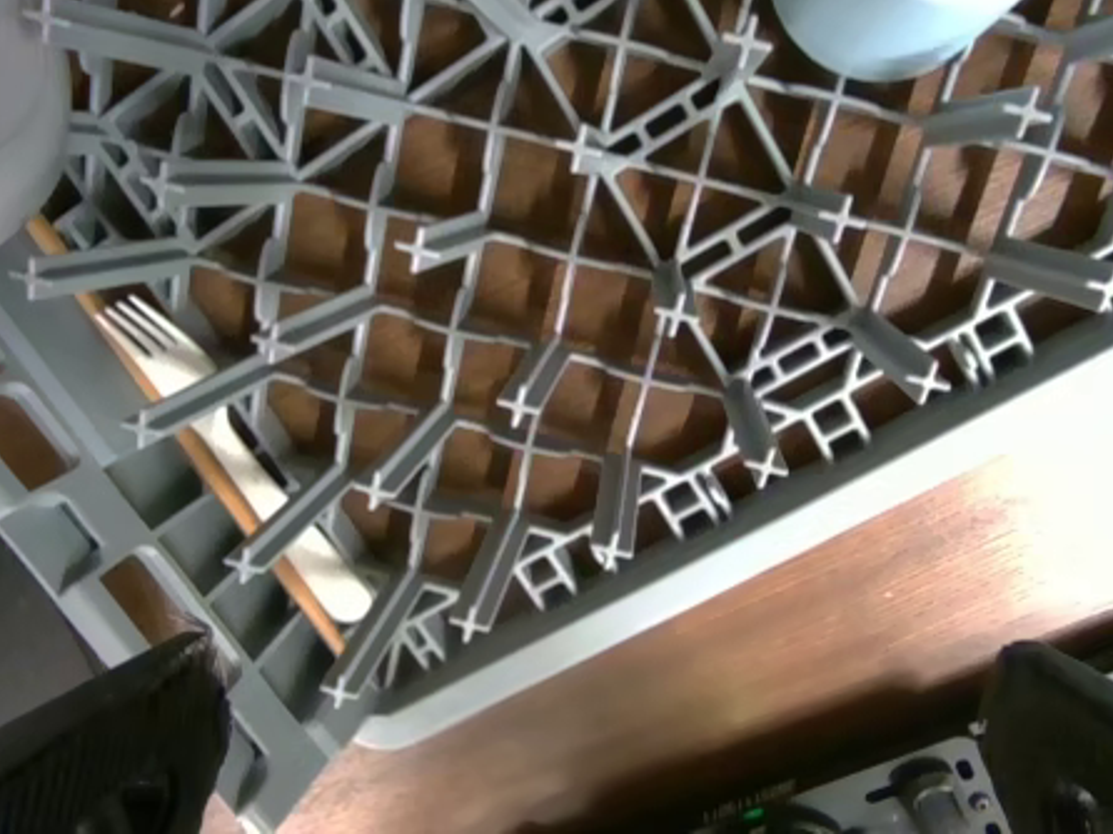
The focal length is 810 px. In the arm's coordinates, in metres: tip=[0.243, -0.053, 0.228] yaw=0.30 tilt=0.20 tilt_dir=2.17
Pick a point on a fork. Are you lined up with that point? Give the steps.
Fork: pixel (173, 360)
Spot straight below the gripper: (646, 329)
Error right in the image: about -0.187 m
Error up in the image: about -0.011 m
Image right, in the arm's axes = (cos(yaw), sin(yaw)) = (cos(0.30), sin(0.30)) = (0.955, 0.296)
Image up, in the arm's axes = (-sin(yaw), cos(yaw)) = (-0.296, 0.955)
Move = error right * image right + error up * image up = -0.187 * (0.955, 0.296) + (-0.011) * (-0.296, 0.955) = (-0.175, -0.066) m
New position = tip + move = (0.243, -0.053) + (-0.175, -0.066) = (0.068, -0.119) m
Distance to move = sqrt((-0.175)^2 + (-0.066)^2) = 0.187 m
Lined up (within 0.02 m)? 0.187 >= 0.02, so no
